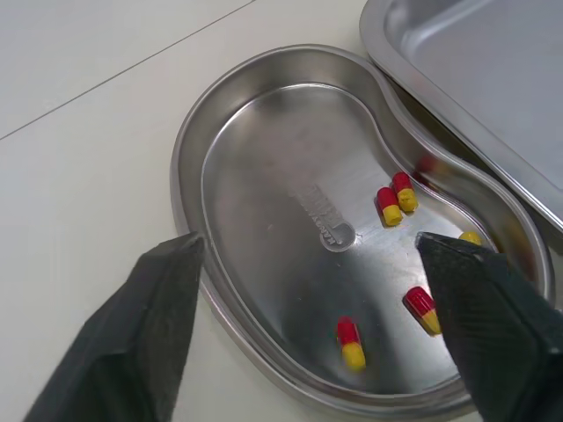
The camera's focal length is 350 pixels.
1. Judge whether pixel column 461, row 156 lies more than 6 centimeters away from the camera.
yes
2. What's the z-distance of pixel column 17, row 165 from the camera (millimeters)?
about 231 millimeters
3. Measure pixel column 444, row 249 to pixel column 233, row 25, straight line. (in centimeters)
about 23.2 centimeters
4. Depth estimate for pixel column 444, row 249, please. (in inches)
about 3.4 inches
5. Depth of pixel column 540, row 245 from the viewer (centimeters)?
about 11.9 centimeters
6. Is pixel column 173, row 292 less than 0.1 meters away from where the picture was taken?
yes
